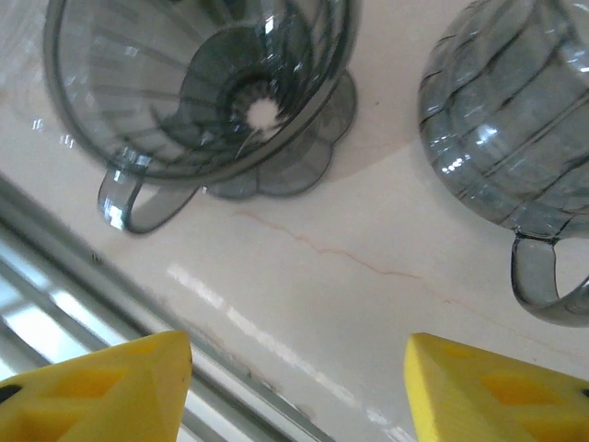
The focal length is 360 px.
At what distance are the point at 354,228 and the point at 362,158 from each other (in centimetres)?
3.4

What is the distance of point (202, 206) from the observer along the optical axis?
0.194 meters

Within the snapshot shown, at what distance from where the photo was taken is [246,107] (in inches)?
7.53

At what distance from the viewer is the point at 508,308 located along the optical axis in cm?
15.7

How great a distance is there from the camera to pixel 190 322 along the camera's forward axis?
7.48 inches

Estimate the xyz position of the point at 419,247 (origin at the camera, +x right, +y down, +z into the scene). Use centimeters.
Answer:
(5.9, 1.2, 16.7)

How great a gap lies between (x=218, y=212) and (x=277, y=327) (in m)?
0.067

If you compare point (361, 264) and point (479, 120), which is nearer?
point (479, 120)

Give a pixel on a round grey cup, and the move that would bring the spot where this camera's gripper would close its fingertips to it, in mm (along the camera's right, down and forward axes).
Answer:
(502, 121), offset (65, -65, 19)

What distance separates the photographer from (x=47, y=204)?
0.217 meters

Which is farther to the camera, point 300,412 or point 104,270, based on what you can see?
point 104,270

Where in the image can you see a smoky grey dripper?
(212,83)

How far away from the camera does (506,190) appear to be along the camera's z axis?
0.417 feet

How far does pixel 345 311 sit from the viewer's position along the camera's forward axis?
6.80 inches

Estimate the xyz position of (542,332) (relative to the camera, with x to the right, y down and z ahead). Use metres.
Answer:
(0.107, 0.048, 0.153)

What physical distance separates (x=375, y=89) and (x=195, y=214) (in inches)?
4.42

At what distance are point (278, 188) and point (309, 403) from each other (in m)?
0.105

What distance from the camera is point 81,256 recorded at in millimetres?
209

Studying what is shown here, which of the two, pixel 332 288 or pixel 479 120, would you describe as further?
pixel 332 288
